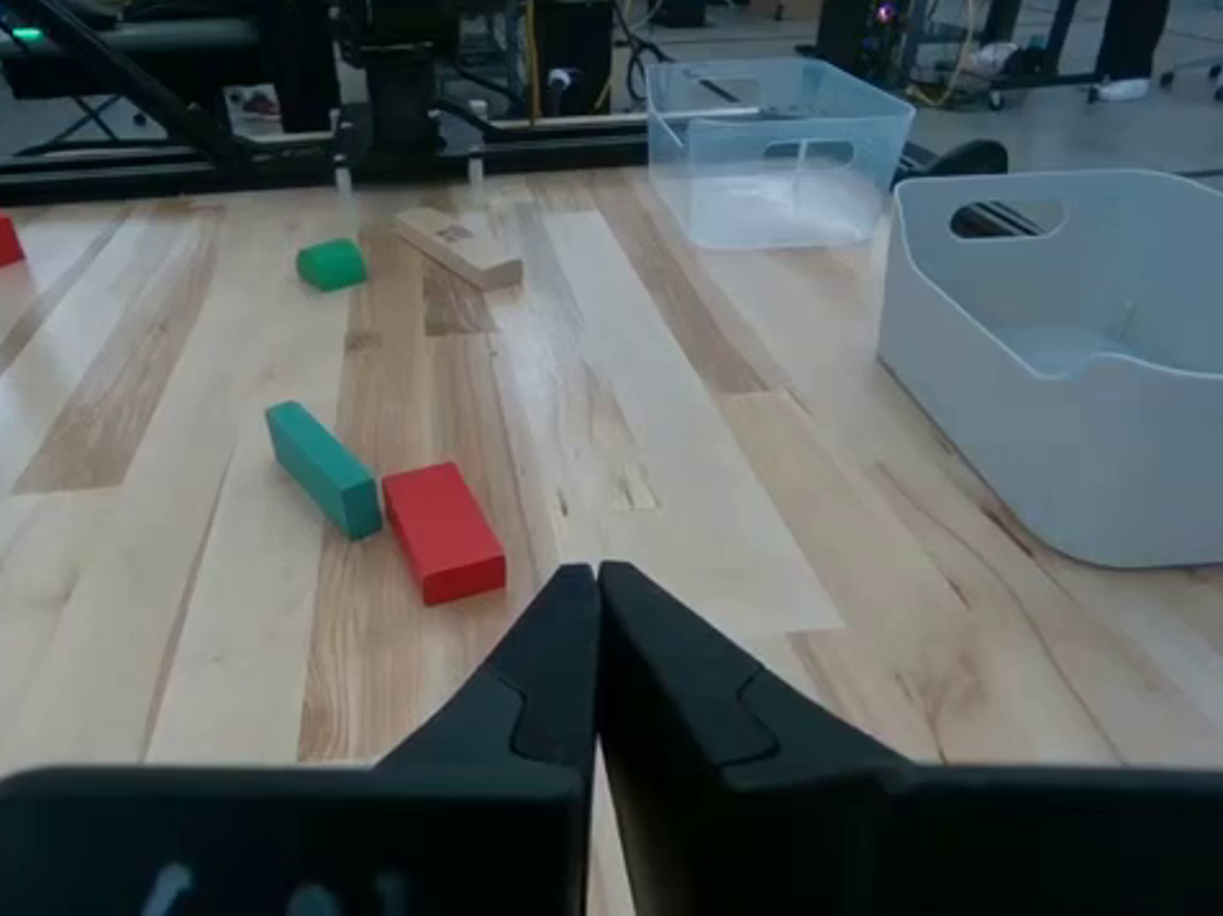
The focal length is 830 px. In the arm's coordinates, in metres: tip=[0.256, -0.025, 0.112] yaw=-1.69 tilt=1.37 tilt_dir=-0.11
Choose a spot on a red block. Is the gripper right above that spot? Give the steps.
Red block: at (449, 545)
Spot straight below the gripper: below the image
Offset right in the image ≈ -0.038 m
Offset up in the image ≈ 0.146 m
Image right, in the arm's axes = (cos(yaw), sin(yaw)) = (cos(-1.69), sin(-1.69)) = (-0.119, -0.993)
Image up, in the arm's axes = (-sin(yaw), cos(yaw)) = (0.993, -0.119)
Move = offset right * image right + offset up * image up = -0.038 * (-0.119, -0.993) + 0.146 * (0.993, -0.119) = (0.149, 0.020) m
New position = tip + move = (0.256, -0.025) + (0.149, 0.020) = (0.405, -0.005) m
Length of the move = sqrt(0.149^2 + 0.020^2) = 0.150 m
Lined up (within 0.02 m)? 0.150 >= 0.02, so no
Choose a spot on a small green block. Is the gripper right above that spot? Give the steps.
Small green block: at (332, 265)
Spot straight below the gripper: below the image
Offset right in the image ≈ -0.127 m
Offset up in the image ≈ 0.408 m
Image right, in the arm's axes = (cos(yaw), sin(yaw)) = (cos(-1.69), sin(-1.69)) = (-0.119, -0.993)
Image up, in the arm's axes = (-sin(yaw), cos(yaw)) = (0.993, -0.119)
Move = offset right * image right + offset up * image up = -0.127 * (-0.119, -0.993) + 0.408 * (0.993, -0.119) = (0.420, 0.078) m
New position = tip + move = (0.256, -0.025) + (0.420, 0.078) = (0.676, 0.053) m
Length of the move = sqrt(0.420^2 + 0.078^2) = 0.427 m
Lined up (within 0.02 m)? 0.427 >= 0.02, so no
